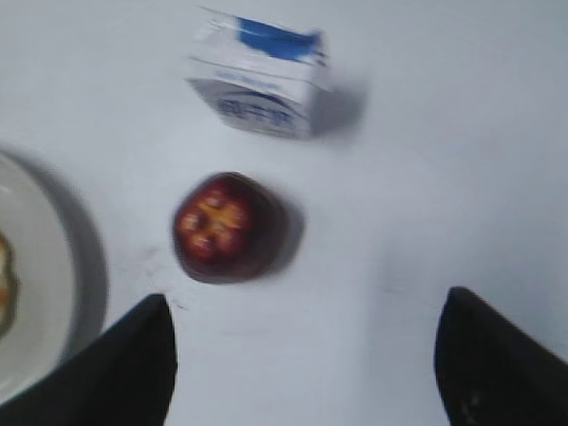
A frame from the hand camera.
> What's the approach-axis offset to the dark red apple located at column 226, row 226 from the fingertips? (Unit: m)
0.152
> What's the approach-axis offset to the milk carton located at column 259, row 72 from the fingertips? (Unit: m)
0.168
> The milk carton located at column 259, row 72: lateral and vertical shift needed to align the TCP? (Unit: m) Use signs: + is left and up.
+0.020, +0.036
